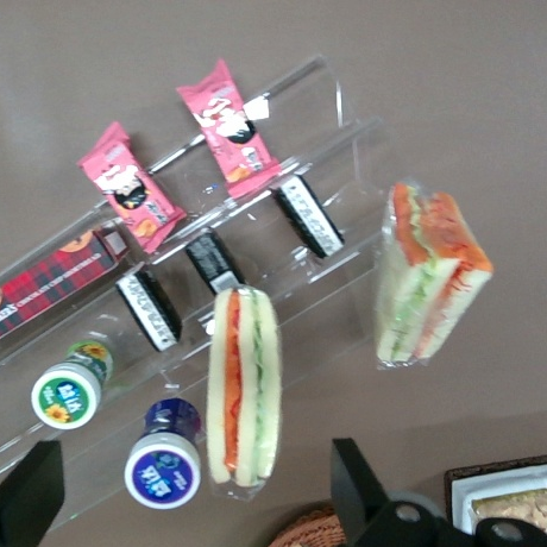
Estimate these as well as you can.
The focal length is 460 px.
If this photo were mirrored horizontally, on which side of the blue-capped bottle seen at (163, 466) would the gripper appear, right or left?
Left.
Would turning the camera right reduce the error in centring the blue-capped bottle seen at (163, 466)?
No.
